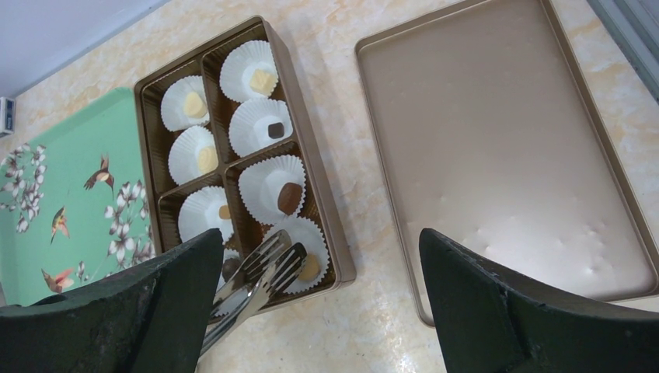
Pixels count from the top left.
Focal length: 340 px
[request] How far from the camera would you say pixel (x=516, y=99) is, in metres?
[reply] 0.337 meters
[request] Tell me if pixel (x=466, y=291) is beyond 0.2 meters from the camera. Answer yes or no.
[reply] no
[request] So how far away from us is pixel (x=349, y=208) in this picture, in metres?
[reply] 0.371 meters
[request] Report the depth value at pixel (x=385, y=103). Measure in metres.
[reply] 0.379 meters
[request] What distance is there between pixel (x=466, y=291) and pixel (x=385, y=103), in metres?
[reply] 0.308 meters
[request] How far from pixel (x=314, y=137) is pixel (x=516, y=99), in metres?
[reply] 0.216 meters
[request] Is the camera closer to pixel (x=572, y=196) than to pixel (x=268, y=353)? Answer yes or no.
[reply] yes
